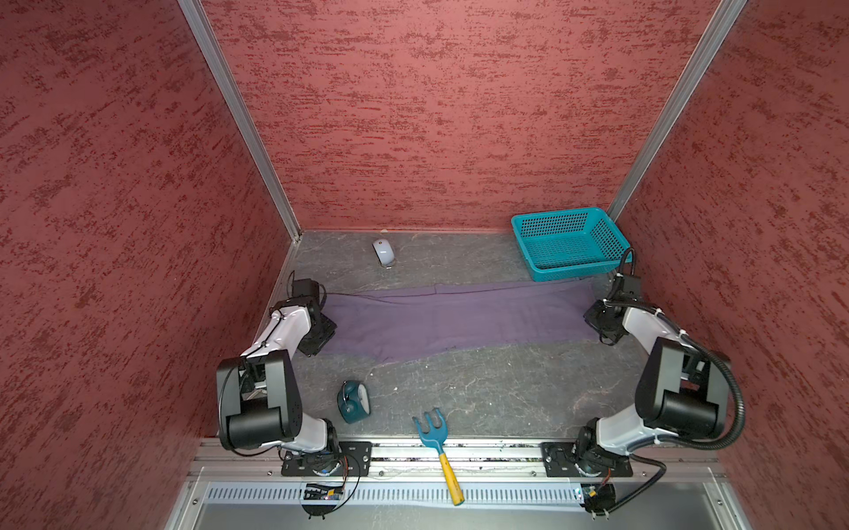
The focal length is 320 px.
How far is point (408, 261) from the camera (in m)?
1.15
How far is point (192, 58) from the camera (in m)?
0.75
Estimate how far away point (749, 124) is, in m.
0.69
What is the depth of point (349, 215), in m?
1.23
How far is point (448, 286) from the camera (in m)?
1.08
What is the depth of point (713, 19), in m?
0.75
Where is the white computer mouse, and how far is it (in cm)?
(382, 247), 107.1 cm
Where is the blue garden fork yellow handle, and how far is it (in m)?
(436, 437), 0.766 m
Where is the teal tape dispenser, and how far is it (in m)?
(353, 398), 0.768 m
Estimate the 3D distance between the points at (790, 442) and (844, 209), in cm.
43.7
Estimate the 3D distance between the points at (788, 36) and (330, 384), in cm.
126.1
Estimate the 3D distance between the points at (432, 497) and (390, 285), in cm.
59.9
